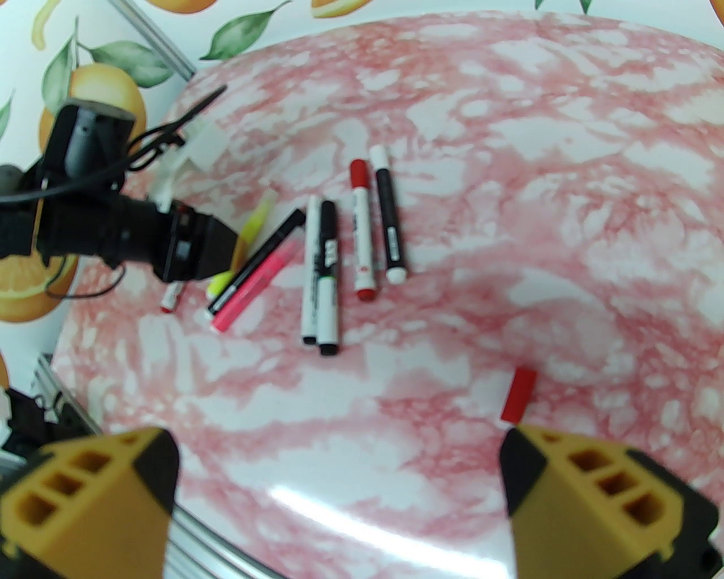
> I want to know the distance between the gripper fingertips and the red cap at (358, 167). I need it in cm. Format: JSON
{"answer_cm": 30}
